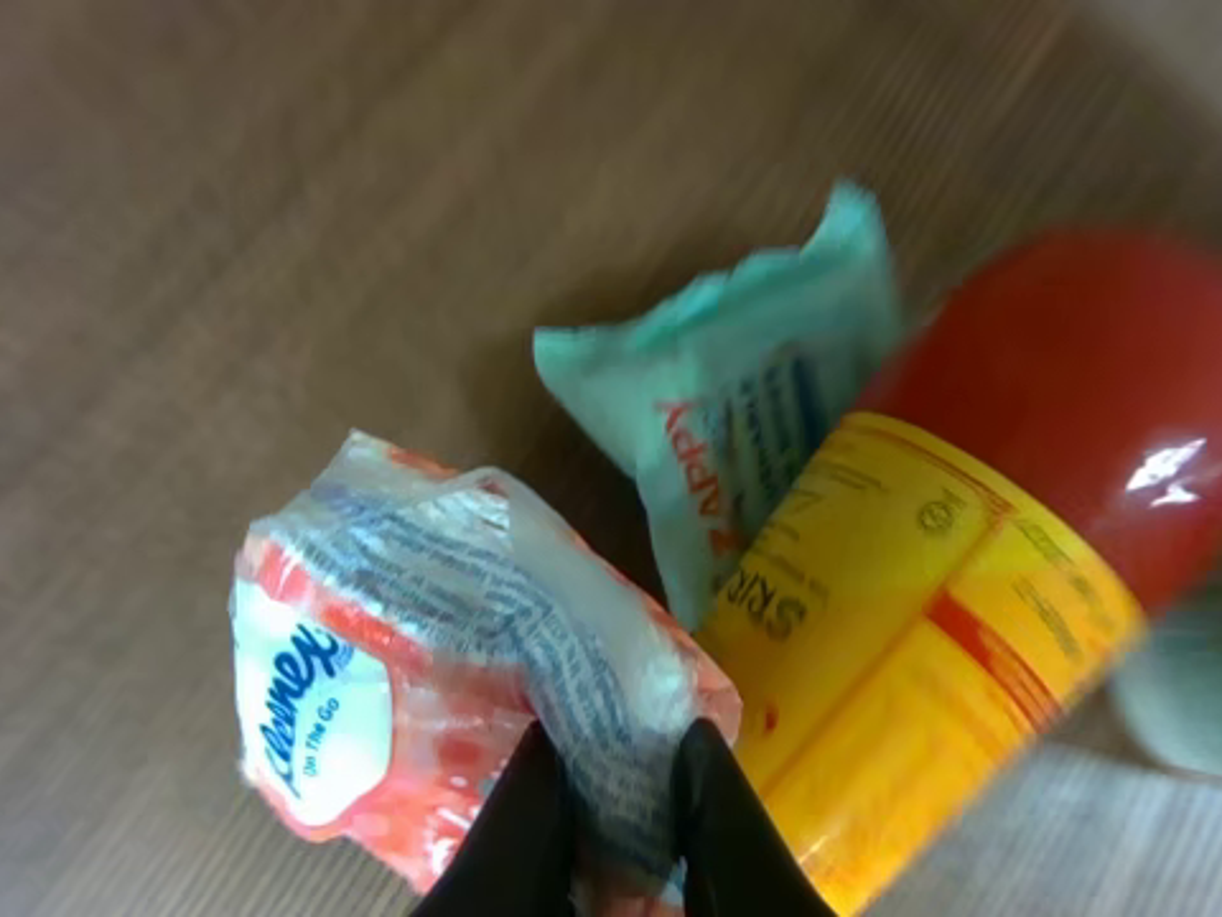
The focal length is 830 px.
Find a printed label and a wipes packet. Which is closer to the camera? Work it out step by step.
Printed label: pixel (922, 620), depth ~ 12.8 cm
Wipes packet: pixel (706, 390), depth ~ 16.8 cm
Comparison: 12.8 < 16.8
Answer: printed label
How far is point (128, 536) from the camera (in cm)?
16.8
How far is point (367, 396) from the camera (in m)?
0.181
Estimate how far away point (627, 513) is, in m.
0.189
